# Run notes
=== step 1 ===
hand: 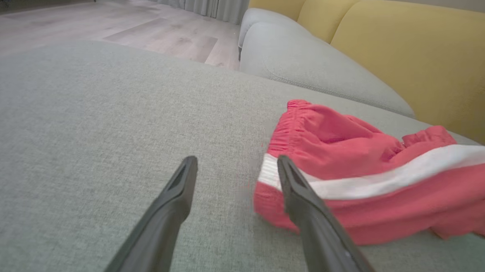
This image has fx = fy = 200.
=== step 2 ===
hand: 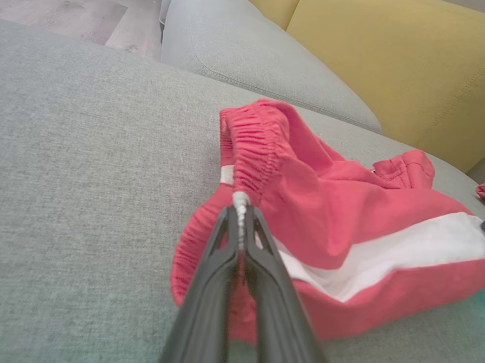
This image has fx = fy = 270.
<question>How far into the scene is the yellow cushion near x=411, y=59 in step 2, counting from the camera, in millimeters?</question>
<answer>772 mm</answer>
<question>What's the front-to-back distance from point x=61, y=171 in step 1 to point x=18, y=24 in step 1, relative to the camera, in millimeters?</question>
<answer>1084 mm</answer>
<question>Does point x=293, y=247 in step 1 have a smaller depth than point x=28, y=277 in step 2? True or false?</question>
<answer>False</answer>
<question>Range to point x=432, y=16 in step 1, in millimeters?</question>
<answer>779 mm</answer>
